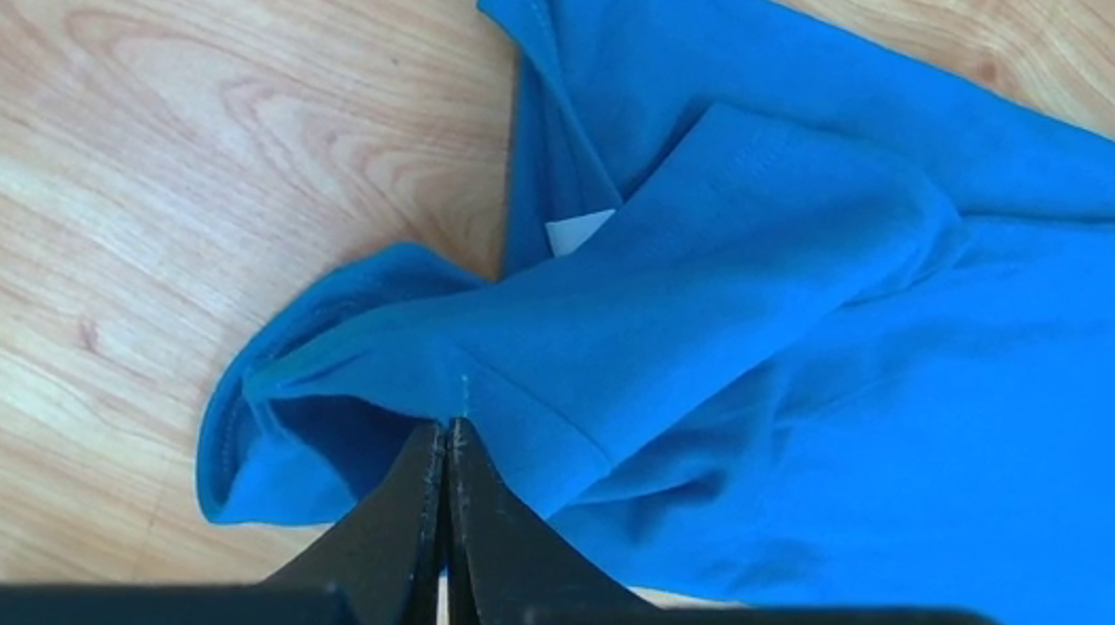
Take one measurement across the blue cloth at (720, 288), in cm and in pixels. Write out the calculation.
Physical span ≈ 17.1 cm
Edge pixels: (655, 585), (783, 8)
Span in the image = √((783 - 655)² + (585 - 8)²) = 591 px
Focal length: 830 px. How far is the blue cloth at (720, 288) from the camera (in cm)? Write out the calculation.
Distance = focal length · physical span / span in the image = 830 · 17.1 / 591 = 24.0 cm
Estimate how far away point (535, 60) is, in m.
0.224
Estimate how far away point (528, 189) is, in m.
0.234
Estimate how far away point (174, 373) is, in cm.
23.8
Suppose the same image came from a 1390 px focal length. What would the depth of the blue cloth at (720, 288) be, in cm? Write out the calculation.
Distance = focal length · physical span / span in the image = 1390 · 17.1 / 591 = 40.2 cm
